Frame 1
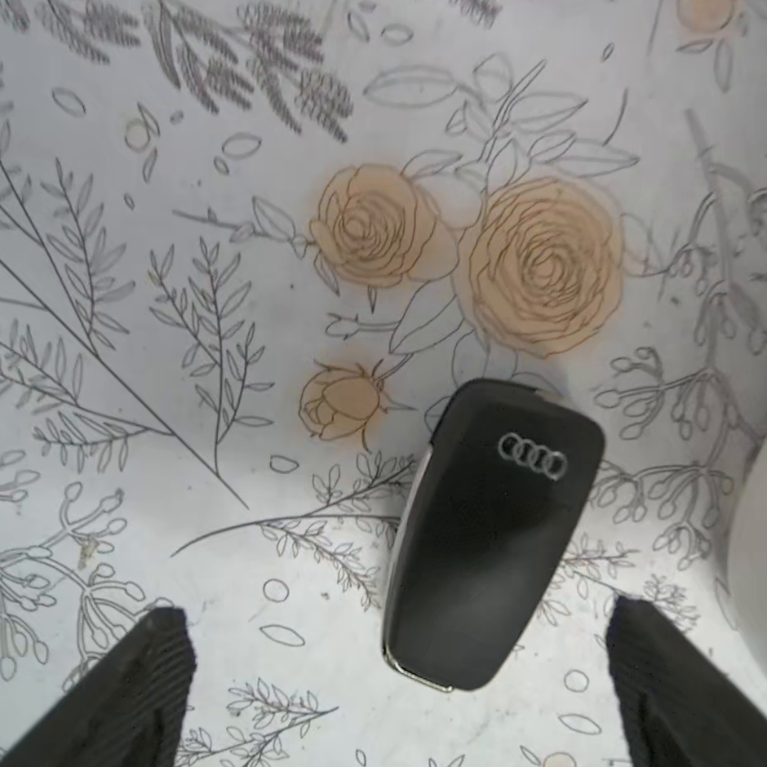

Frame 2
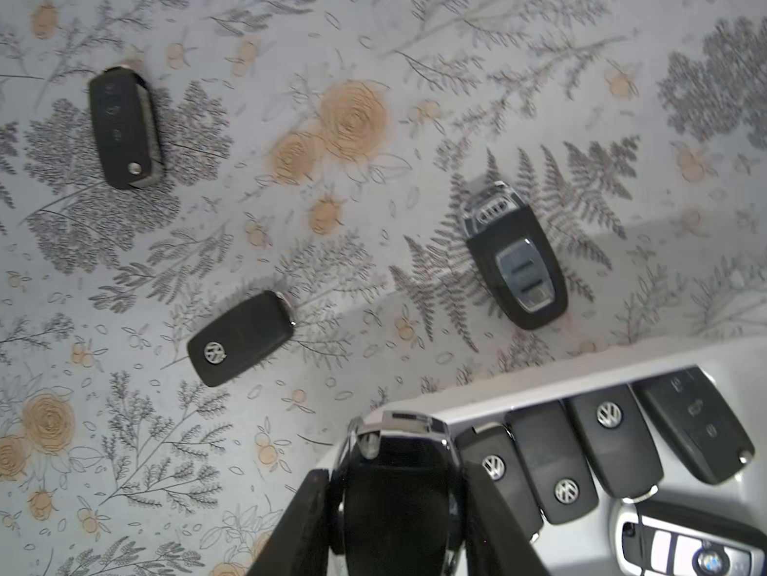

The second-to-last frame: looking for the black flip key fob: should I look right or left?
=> Right
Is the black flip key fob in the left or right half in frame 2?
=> Right
